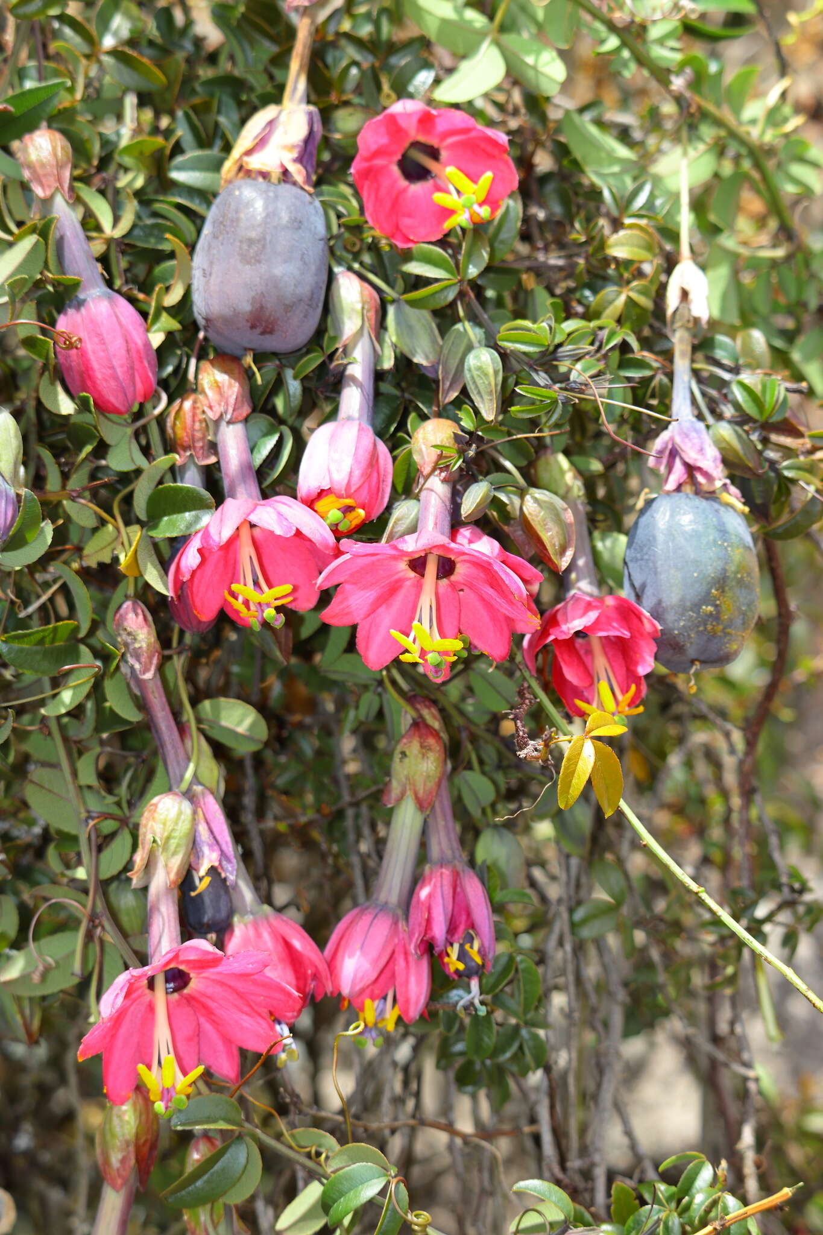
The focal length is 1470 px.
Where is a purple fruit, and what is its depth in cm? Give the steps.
Position in the image: (694, 578)
Edges: (676, 493), (711, 667)
Apparent size = √((711 − 676)² + (667 − 493)²) = 177 px
Physical size ≈ 5.2 cm
Distance from the camera = focal length × physical size ÷ apparent size = 1470 × 5.2 ÷ 177 = 43.2 cm
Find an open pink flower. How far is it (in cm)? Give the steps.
Position in the image: (187, 1020)
Edges: (78, 1058), (280, 981)
Apparent size = √((280 − 78)² + (1058 − 981)²) = 216 px
Physical size ≈ 6.1 cm
Distance from the camera = focal length × physical size ÷ apparent size = 1470 × 6.1 ÷ 216 = 41.5 cm
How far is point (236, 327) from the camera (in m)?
0.428
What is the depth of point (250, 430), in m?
0.445
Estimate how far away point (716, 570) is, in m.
0.426
